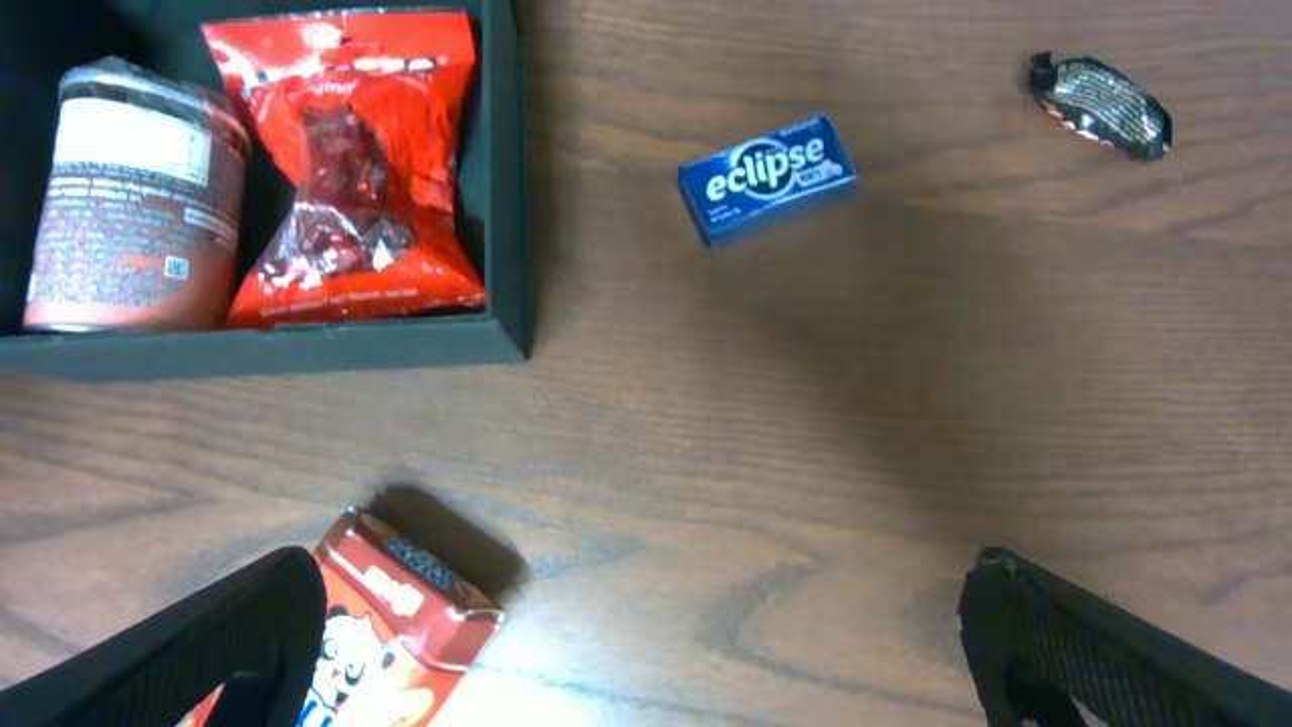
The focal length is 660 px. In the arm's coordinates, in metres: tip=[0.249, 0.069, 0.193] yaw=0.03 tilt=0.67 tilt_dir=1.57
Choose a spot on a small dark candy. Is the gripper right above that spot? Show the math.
Small dark candy: pixel (1097, 101)
Going straight down, the gripper lands at: (627, 545)
Offset right in the picture ≈ 0.230 m
Offset up in the picture ≈ 0.214 m
Picture right, in the arm's axes = (cos(yaw), sin(yaw)) = (cos(0.03), sin(0.03)) = (1.000, 0.030)
Picture up, in the arm's axes = (-sin(yaw), cos(yaw)) = (-0.030, 1.000)
Move = offset right × picture right + offset up × picture up = 0.230 × (1.000, 0.030) + 0.214 × (-0.030, 1.000) = (0.224, 0.221) m
Target = tip + move = (0.249, 0.069) + (0.224, 0.221) = (0.473, 0.290) m
Distance to move = √(0.224² + 0.221²) = 0.315 m
Lined up (within 0.02 m)? 0.315 ≥ 0.02, so no
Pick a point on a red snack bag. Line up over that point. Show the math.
Red snack bag: pixel (348, 81)
Going straight down, the gripper lands at: (627, 545)
Offset right in the picture ≈ -0.126 m
Offset up in the picture ≈ 0.195 m
Picture right, in the arm's axes = (cos(yaw), sin(yaw)) = (cos(0.03), sin(0.03)) = (1.000, 0.030)
Picture up, in the arm's axes = (-sin(yaw), cos(yaw)) = (-0.030, 1.000)
Move = offset right × picture right + offset up × picture up = -0.126 × (1.000, 0.030) + 0.195 × (-0.030, 1.000) = (-0.132, 0.191) m
Target = tip + move = (0.249, 0.069) + (-0.132, 0.191) = (0.117, 0.260) m
Distance to move = √((-0.132)² + 0.191²) = 0.232 m
Already lined up (within 0.02 m)? 0.232 ≥ 0.02, so no
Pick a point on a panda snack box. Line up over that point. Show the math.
Panda snack box: pixel (414, 622)
Going straight down, the gripper lands at: (627, 545)
Offset right in the picture ≈ -0.079 m
Offset up in the picture ≈ -0.028 m
Picture right, in the arm's axes = (cos(yaw), sin(yaw)) = (cos(0.03), sin(0.03)) = (1.000, 0.030)
Picture up, in the arm's axes = (-sin(yaw), cos(yaw)) = (-0.030, 1.000)
Move = offset right × picture right + offset up × picture up = -0.079 × (1.000, 0.030) + (-0.028) × (-0.030, 1.000) = (-0.078, -0.030) m
Target = tip + move = (0.249, 0.069) + (-0.078, -0.030) = (0.171, 0.039) m
Distance to move = √((-0.078)² + (-0.030)²) = 0.084 m
Already lined up (within 0.02 m)? 0.084 ≥ 0.02, so no
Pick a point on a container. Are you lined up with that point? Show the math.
Container: pixel (136, 239)
Going straight down, the gripper lands at: (627, 545)
Offset right in the picture ≈ -0.187 m
Offset up in the picture ≈ 0.111 m
Picture right, in the arm's axes = (cos(yaw), sin(yaw)) = (cos(0.03), sin(0.03)) = (1.000, 0.030)
Picture up, in the arm's axes = (-sin(yaw), cos(yaw)) = (-0.030, 1.000)
Move = offset right × picture right + offset up × picture up = -0.187 × (1.000, 0.030) + 0.111 × (-0.030, 1.000) = (-0.190, 0.105) m
Target = tip + move = (0.249, 0.069) + (-0.190, 0.105) = (0.059, 0.174) m
Distance to move = √((-0.190)² + 0.105²) = 0.217 m
Lined up (within 0.02 m)? 0.217 ≥ 0.02, so no
